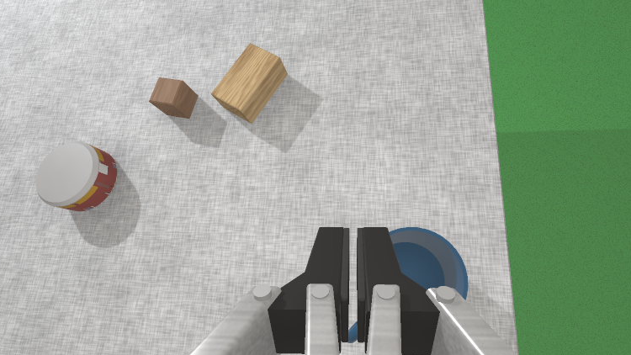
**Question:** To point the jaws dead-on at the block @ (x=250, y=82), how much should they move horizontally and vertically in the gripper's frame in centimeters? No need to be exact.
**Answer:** You'd go 13 cm to the left and 2 cm up.

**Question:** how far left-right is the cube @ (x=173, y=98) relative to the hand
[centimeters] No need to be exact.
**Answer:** Something like 22 cm to the left.

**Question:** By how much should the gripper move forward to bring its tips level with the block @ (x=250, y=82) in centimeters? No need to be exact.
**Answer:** 29 cm or so.

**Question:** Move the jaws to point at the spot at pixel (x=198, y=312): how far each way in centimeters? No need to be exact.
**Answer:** It needs 17 cm to the left and 20 cm down.

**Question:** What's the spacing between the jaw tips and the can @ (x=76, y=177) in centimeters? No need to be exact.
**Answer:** Something like 41 cm.

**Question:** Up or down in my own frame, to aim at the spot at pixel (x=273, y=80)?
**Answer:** Shift up.

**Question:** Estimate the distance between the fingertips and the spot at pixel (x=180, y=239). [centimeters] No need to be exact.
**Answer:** I estimate 32 cm.

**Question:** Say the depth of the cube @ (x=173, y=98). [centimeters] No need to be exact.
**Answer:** That's 37 cm.

